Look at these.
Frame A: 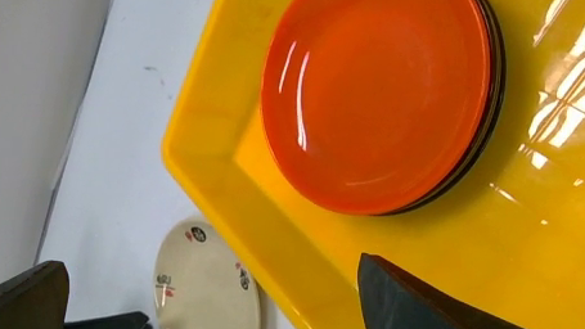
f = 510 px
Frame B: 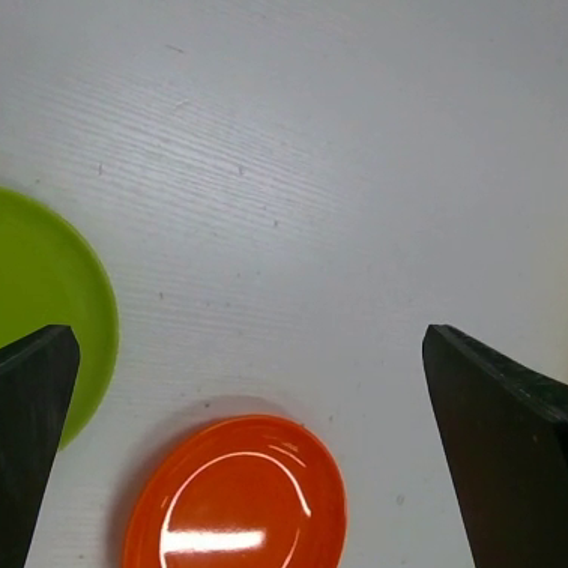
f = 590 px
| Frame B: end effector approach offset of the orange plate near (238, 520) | 27 millimetres |
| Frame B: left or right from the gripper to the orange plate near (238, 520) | left |
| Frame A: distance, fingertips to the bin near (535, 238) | 193 millimetres |
